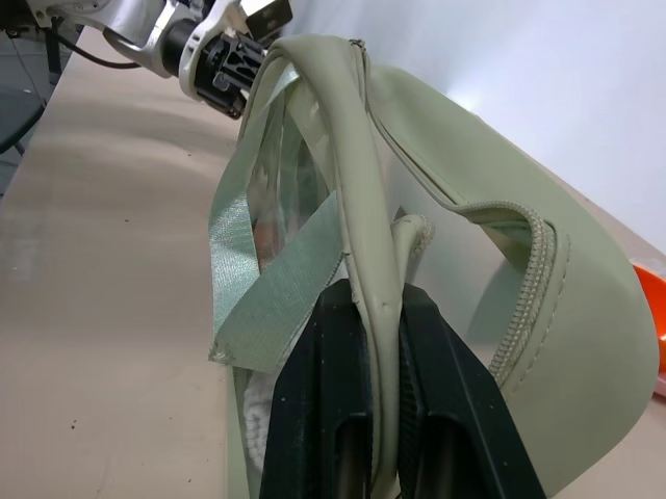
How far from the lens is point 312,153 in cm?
14.5

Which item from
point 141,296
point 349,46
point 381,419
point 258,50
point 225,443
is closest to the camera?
point 381,419

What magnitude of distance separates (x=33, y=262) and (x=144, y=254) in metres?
0.06

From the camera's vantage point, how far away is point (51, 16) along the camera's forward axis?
0.31m

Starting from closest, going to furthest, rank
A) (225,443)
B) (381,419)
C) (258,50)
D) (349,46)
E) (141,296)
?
(381,419), (349,46), (225,443), (141,296), (258,50)

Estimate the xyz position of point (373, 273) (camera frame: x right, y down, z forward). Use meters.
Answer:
(0.008, 0.005, 0.078)

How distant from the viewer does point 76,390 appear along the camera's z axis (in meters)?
0.19

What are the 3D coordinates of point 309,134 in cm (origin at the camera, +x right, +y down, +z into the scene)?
(-0.7, -4.2, 15.1)

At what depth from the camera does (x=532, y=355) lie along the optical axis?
7.9 centimetres

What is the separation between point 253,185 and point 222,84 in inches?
6.45

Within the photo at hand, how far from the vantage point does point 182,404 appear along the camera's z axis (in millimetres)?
202

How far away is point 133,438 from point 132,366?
0.128ft

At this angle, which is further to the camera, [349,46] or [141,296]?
[141,296]

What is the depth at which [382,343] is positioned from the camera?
7.0cm

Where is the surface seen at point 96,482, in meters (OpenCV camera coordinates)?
(-0.094, 0.095, 0.166)

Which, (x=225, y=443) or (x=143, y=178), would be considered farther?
(x=143, y=178)

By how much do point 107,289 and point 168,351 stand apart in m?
0.06

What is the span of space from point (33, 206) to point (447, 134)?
287 mm

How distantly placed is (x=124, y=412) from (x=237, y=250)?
0.09m

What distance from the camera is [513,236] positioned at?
3.72 inches

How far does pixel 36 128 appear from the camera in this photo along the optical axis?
363 millimetres

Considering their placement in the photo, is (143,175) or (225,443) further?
(143,175)

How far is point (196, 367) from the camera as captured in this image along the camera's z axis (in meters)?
0.22
